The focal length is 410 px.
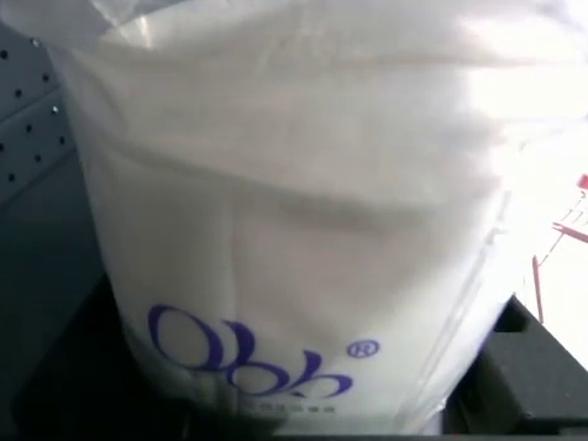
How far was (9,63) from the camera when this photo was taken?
0.776 ft

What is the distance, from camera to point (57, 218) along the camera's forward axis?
26.4 cm

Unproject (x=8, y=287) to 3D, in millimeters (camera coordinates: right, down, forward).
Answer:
(-168, 39, 223)

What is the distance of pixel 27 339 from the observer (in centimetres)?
20.7

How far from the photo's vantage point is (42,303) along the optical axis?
0.223 m

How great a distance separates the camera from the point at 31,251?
0.794 ft

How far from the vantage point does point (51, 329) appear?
0.703 feet

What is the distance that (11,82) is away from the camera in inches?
9.51

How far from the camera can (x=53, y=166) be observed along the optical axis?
0.953 ft

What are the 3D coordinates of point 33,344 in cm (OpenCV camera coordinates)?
(-14.1, 6.7, 20.6)

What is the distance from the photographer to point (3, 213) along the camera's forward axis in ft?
0.831

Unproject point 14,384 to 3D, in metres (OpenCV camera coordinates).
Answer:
(-0.140, 0.083, 0.190)
